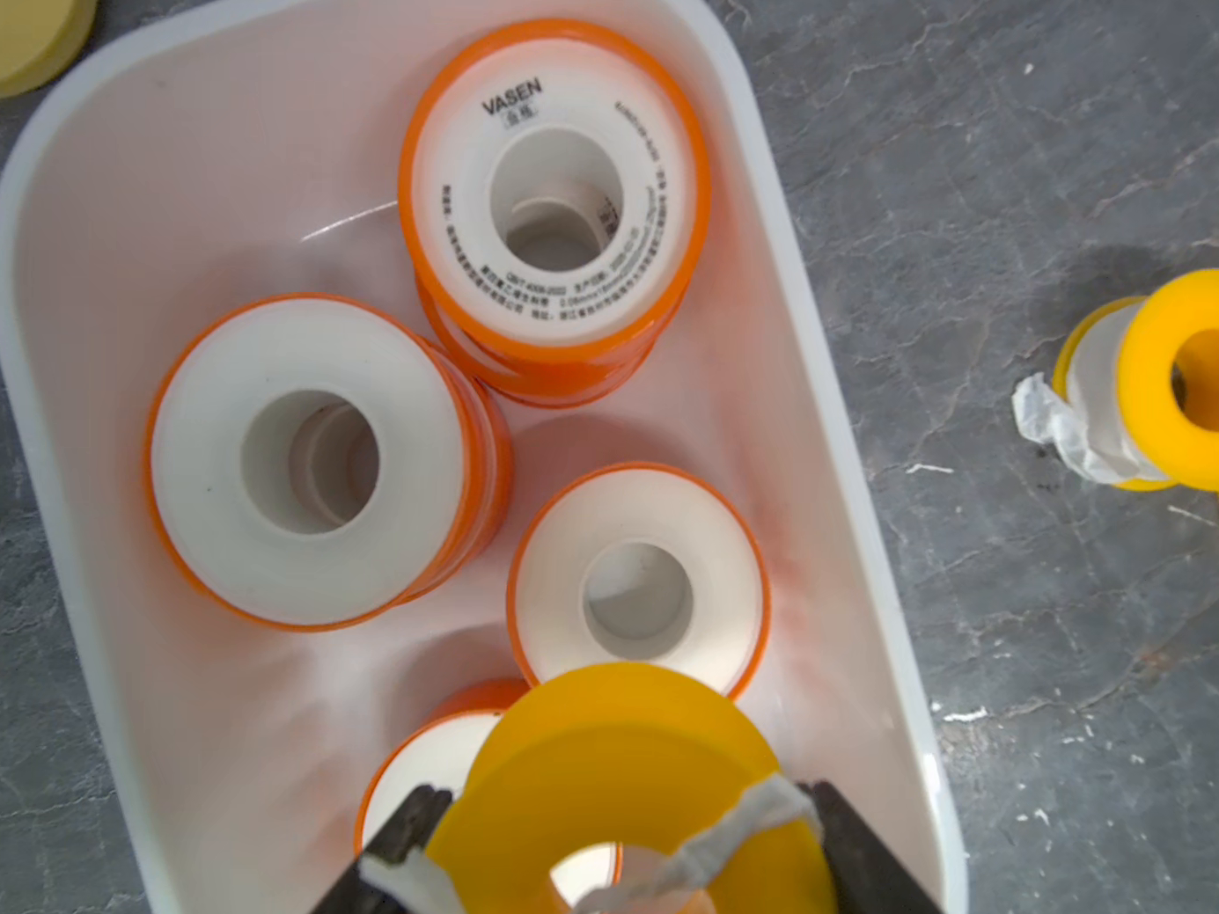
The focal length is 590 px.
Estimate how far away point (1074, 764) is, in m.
0.188
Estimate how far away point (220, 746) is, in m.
0.141
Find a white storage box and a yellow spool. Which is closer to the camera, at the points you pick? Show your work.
White storage box: pixel (198, 179), depth: about 14.7 cm
Yellow spool: pixel (620, 756), depth: about 7.5 cm
Compare the depths: 7.5 < 14.7
Closer to the camera: yellow spool
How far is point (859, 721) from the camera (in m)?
0.143
